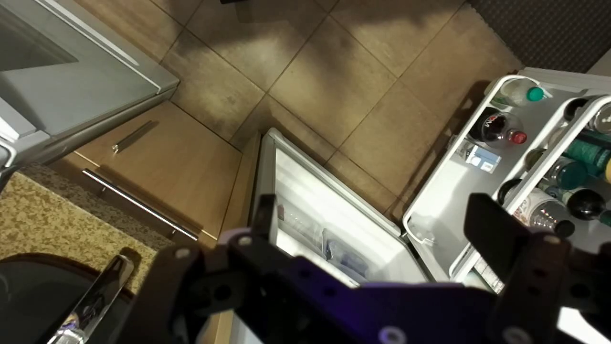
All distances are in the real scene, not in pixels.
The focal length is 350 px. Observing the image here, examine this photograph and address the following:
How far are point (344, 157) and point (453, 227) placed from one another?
18.46 inches

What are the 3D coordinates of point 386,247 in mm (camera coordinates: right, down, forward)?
(313, 296, 1389)

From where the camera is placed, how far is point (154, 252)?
50.7 centimetres

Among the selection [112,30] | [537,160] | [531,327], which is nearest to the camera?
[531,327]

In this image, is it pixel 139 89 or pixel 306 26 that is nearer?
pixel 139 89

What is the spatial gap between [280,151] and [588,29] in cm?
121.9

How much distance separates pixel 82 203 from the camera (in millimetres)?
488

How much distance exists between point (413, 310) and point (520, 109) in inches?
46.24

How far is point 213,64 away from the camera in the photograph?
47.76 inches

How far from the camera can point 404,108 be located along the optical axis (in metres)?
1.327

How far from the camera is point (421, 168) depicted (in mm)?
1413

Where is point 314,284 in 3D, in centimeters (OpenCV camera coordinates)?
(0.2, 2.8, 8.8)

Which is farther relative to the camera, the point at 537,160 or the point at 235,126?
the point at 235,126

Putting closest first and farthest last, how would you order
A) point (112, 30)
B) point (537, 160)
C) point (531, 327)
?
point (531, 327)
point (537, 160)
point (112, 30)

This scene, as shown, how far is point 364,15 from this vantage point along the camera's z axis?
1.203 metres

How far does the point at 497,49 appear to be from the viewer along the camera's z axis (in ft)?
4.225

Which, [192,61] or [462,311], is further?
[192,61]

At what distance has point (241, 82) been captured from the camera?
1243 millimetres

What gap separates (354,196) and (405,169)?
0.245 metres

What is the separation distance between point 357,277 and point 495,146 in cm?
62.8

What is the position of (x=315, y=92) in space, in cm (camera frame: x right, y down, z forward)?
(2.7, -29.3, 127.8)

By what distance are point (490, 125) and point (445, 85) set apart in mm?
295

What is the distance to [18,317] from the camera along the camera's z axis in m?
0.446
